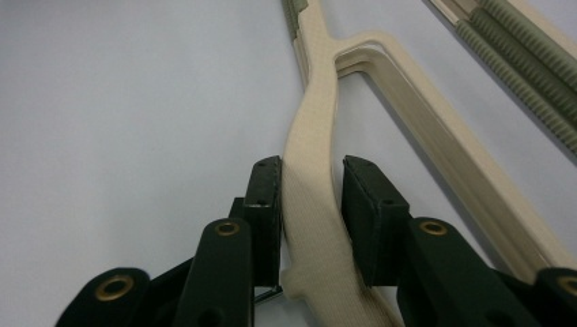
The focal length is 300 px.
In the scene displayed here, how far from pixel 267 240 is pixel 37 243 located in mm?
104

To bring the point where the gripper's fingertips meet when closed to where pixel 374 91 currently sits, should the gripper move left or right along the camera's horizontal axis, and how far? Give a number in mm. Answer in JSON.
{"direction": "right", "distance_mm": 30}

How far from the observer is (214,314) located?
4.6 cm

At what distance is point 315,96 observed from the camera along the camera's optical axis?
100 mm

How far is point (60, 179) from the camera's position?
0.13 m

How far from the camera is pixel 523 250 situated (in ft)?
0.26

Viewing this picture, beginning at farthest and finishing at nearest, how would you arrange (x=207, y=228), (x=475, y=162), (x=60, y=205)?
(x=60, y=205) → (x=475, y=162) → (x=207, y=228)

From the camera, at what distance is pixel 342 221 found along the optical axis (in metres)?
0.08

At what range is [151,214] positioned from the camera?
4.55 inches

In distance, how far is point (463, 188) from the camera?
10.6 cm

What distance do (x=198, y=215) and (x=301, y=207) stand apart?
0.05 metres

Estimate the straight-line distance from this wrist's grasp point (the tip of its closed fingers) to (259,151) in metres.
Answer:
0.03

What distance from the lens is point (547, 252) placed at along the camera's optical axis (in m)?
0.07

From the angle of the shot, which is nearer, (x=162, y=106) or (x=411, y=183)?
(x=411, y=183)

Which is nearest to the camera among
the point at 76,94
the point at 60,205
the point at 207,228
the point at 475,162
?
the point at 207,228

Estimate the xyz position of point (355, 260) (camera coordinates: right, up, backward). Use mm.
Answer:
(18, -26, -78)

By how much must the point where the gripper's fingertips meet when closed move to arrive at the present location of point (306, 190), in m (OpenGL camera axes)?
(-0.003, -0.001, 0.027)

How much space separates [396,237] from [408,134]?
6.5cm

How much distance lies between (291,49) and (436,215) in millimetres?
99

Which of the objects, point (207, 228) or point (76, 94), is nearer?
point (207, 228)

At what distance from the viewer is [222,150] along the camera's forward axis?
125 millimetres

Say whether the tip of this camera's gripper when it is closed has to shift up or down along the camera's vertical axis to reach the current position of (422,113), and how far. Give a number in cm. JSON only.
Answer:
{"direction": "up", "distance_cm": 2.6}

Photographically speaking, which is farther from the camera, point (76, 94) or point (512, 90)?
point (76, 94)

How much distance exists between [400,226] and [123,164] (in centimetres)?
11.4

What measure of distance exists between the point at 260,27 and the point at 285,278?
0.420ft

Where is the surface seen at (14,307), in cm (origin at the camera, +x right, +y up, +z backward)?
(-9.7, -5.1, -10.5)

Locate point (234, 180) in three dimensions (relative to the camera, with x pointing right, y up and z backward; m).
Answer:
(-0.021, -0.007, -0.119)
